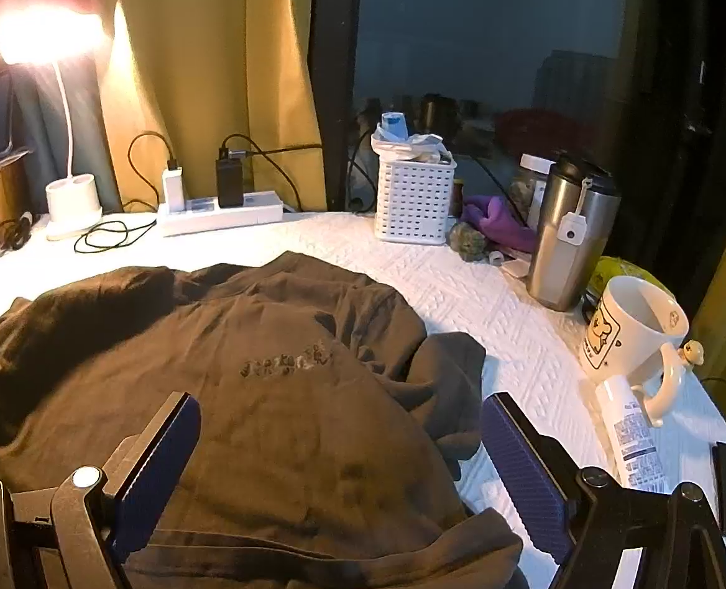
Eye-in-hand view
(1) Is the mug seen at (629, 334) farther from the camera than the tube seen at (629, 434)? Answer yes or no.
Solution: Yes
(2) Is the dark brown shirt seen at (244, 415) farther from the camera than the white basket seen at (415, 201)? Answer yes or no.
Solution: No
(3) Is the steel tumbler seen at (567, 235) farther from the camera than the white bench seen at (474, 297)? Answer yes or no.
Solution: No
